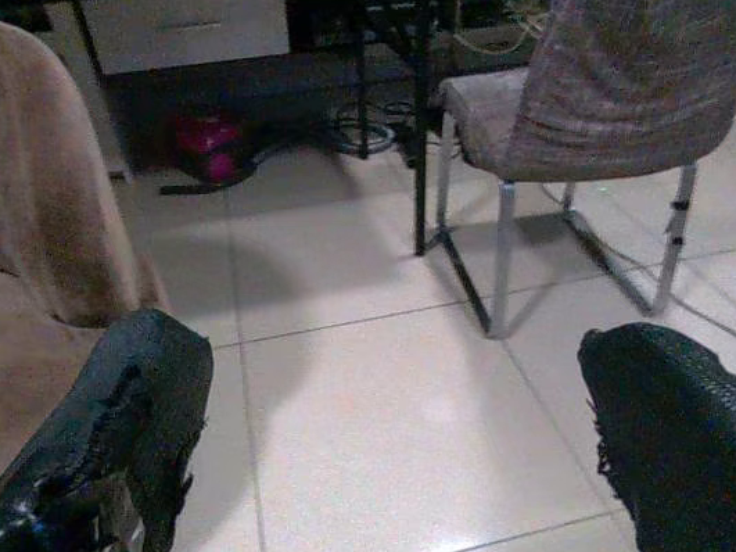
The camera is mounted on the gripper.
farther from camera: point (689, 290) or point (605, 427)?
=> point (689, 290)
I want the one farther from the camera, point (654, 308) or point (654, 24).
=> point (654, 308)
Find out if point (243, 448) is farther than 160cm from the camera
Write 1 for yes and 0 for no.
=> 0
